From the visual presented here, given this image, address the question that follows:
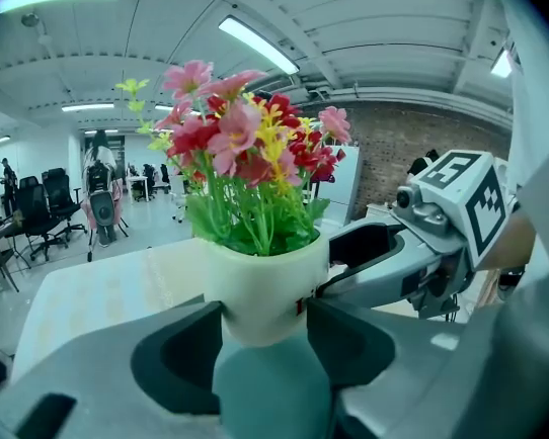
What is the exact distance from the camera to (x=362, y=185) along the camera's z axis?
255.1cm

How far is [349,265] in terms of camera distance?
0.18 metres

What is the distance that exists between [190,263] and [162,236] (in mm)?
2230

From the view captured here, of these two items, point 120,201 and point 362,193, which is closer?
point 120,201

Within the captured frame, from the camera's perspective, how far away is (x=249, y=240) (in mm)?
99

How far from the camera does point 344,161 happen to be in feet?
6.89

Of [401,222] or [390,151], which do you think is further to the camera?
[390,151]

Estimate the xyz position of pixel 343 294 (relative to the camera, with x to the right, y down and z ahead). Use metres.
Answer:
(0.051, 0.054, 0.099)

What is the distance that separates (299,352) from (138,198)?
579.0 cm

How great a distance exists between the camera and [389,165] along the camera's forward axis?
7.198ft

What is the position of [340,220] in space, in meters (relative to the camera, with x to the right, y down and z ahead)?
(1.025, 0.002, 2.289)

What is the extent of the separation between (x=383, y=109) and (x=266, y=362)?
3.35 meters

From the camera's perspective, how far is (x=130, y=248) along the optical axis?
1494mm

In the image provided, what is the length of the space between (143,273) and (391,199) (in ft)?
10.06

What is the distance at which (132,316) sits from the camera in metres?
0.14

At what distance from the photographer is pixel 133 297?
17.6cm

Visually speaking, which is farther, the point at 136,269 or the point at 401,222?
the point at 136,269
